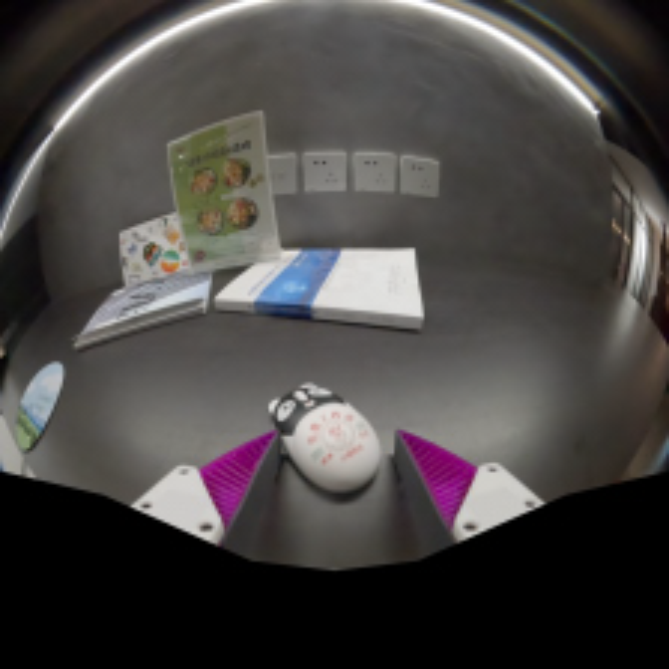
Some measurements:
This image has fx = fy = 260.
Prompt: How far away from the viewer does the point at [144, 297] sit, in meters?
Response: About 0.415 meters

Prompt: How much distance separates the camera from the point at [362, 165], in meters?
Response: About 0.453 meters

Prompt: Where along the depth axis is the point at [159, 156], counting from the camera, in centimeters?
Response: About 39.0 centimeters

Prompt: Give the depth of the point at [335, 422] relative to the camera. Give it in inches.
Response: About 6.0 inches

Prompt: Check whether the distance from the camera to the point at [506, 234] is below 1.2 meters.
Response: Yes

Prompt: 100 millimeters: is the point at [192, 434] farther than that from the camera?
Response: Yes

